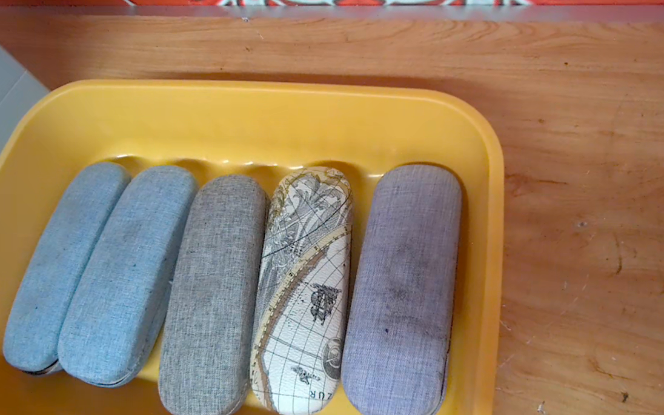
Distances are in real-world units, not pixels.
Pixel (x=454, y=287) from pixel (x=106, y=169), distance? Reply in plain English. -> From pixel (x=454, y=287) to pixel (x=106, y=169) it is 28.9 cm.
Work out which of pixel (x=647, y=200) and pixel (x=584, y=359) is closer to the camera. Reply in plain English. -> Of pixel (x=647, y=200) and pixel (x=584, y=359), the one in front from the camera's view is pixel (x=584, y=359).
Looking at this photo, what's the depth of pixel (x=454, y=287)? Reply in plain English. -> Seen from the camera, pixel (x=454, y=287) lies at a depth of 24.6 cm.
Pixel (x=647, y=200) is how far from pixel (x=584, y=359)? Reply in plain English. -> A straight line from pixel (x=584, y=359) to pixel (x=647, y=200) would be 11.4 cm long.
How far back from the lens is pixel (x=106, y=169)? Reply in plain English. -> The camera sees pixel (x=106, y=169) at a depth of 34.4 cm.
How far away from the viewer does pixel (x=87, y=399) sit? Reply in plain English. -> From where the picture was taken, pixel (x=87, y=399) is about 28.6 cm away.
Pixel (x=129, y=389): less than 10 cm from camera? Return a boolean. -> false
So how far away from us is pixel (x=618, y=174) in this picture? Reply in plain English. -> In camera coordinates, pixel (x=618, y=174) has a depth of 28.9 cm.
